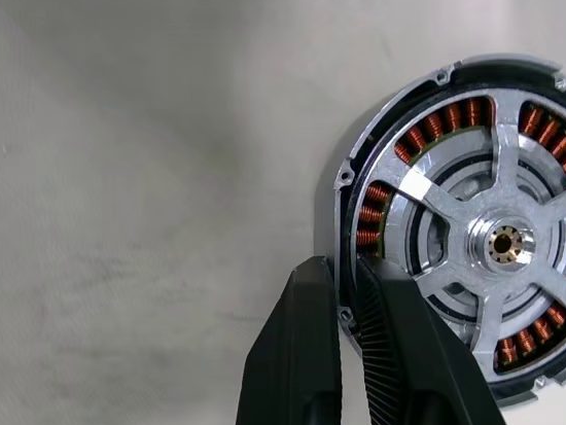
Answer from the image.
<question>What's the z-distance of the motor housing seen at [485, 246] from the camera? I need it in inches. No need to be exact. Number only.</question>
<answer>4</answer>
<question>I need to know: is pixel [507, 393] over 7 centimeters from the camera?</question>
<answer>Yes</answer>
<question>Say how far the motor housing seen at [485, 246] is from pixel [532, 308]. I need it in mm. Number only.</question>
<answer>27</answer>
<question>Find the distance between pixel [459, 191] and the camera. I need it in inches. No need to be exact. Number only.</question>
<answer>4</answer>
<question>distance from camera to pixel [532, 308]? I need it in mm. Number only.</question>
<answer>108</answer>
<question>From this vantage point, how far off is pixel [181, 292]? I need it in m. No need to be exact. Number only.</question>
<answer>0.10</answer>
